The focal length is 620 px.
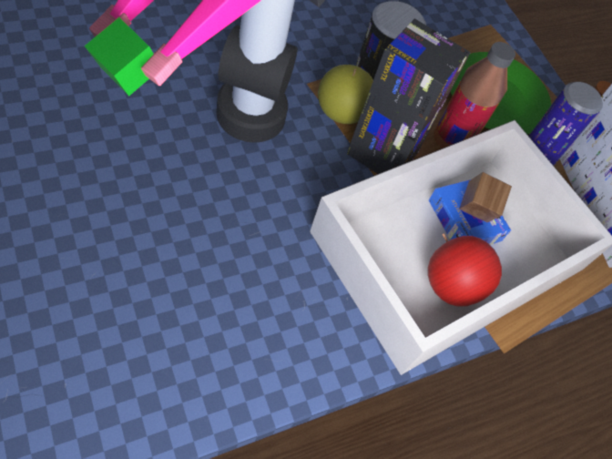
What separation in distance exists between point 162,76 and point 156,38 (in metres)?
0.573

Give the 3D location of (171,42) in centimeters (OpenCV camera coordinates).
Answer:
(-7.2, -10.1, 34.0)

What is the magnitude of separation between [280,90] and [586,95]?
0.382 m

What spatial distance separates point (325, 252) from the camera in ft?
2.412

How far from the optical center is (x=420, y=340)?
62.1 centimetres

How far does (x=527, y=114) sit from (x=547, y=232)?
0.204 m

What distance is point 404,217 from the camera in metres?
0.783

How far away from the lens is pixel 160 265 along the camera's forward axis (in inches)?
27.51

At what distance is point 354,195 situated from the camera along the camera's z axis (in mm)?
704

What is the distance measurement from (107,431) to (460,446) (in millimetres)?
873

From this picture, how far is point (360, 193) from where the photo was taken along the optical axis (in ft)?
2.321

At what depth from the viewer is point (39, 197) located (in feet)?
2.352

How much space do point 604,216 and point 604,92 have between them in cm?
16.9

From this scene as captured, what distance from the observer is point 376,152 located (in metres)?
0.785

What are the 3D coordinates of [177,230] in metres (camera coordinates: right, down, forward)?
(-0.147, 0.002, 0.724)

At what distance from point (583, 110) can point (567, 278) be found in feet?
0.694

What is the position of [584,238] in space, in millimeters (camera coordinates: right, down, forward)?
(346, 11, 757)

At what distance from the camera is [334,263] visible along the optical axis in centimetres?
72.4
